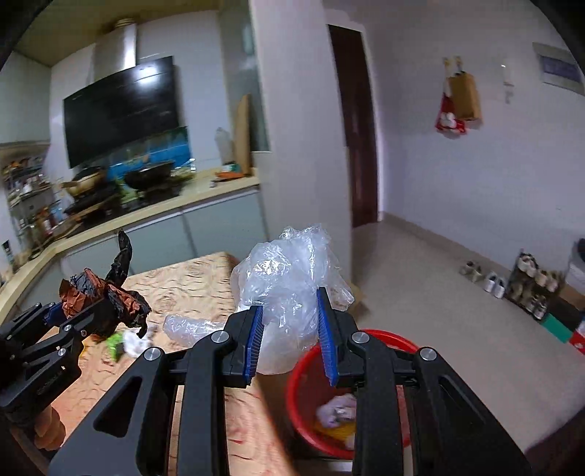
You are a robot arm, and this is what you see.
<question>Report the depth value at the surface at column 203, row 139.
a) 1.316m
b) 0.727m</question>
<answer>a)</answer>
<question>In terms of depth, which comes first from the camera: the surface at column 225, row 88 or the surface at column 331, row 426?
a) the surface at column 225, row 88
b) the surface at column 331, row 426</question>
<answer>b)</answer>
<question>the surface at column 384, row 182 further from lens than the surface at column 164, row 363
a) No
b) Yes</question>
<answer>b)</answer>
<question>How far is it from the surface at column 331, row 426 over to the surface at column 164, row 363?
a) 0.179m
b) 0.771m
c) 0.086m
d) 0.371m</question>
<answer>d)</answer>
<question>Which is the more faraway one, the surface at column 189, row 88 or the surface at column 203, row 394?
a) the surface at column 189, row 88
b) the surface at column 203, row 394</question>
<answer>a)</answer>
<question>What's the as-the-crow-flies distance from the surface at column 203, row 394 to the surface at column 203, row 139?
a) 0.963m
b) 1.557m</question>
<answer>b)</answer>
